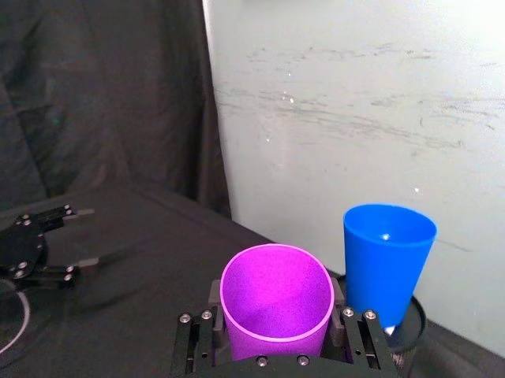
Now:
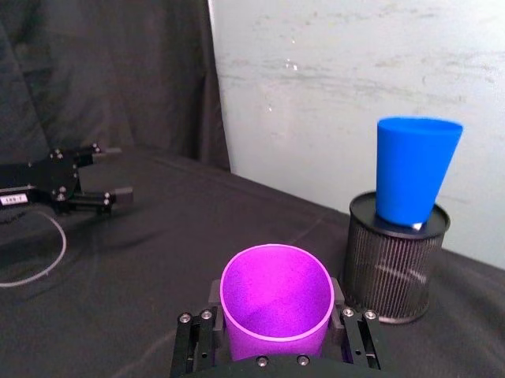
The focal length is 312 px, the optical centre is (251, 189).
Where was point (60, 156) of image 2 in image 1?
[27, 222]
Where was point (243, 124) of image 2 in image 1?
[242, 152]
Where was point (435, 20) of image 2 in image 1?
[432, 62]
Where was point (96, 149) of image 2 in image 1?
[68, 211]
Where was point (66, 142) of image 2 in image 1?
[61, 176]
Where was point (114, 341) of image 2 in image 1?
out of view
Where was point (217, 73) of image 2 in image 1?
[215, 101]
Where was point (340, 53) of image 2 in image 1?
[336, 89]
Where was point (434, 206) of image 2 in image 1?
[411, 300]
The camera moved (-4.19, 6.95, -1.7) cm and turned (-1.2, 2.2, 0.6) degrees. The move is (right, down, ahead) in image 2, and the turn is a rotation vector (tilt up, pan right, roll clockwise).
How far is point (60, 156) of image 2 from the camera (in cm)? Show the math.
In image 1: (27, 222)
Lens distortion: small
With the camera's turn undone = (27, 222) rotated by (1.2, -2.2, -0.6) degrees = (9, 219)
Disparity in y = 219 - 156 = 63 px
Pixels from centre = 219 - 189 = 30 px
Depth = (focal length * move down - pixels from centre * move ahead) / disparity = (312 * 6.95 - 30 * (-1.7)) / 63 = (2168.4 - (-51)) / 63 = 2219.4 / 63 = 35.2 cm
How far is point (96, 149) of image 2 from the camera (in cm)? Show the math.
In image 1: (68, 211)
Lens distortion: small
With the camera's turn undone = (68, 211) rotated by (1.2, -2.2, -0.6) degrees = (52, 207)
Disparity in y = 207 - 149 = 58 px
Pixels from centre = 207 - 189 = 18 px
Depth = (focal length * move down - pixels from centre * move ahead) / disparity = (312 * 6.95 - 18 * (-1.7)) / 58 = (2168.4 - (-30.6)) / 58 = 2199 / 58 = 37.9 cm
